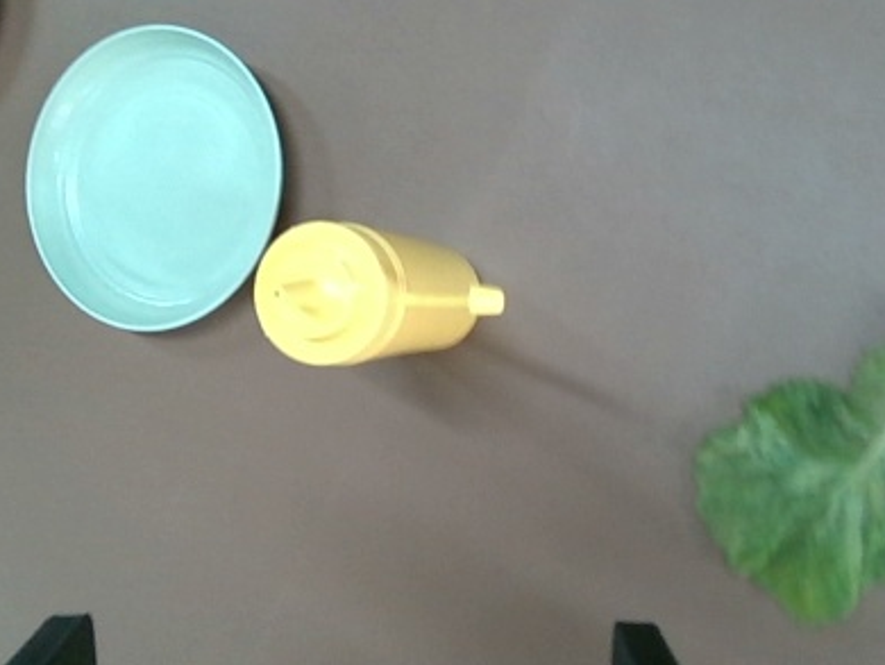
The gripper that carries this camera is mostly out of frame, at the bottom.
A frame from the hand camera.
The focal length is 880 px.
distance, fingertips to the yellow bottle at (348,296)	22 cm
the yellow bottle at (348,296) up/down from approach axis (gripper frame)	5 cm up
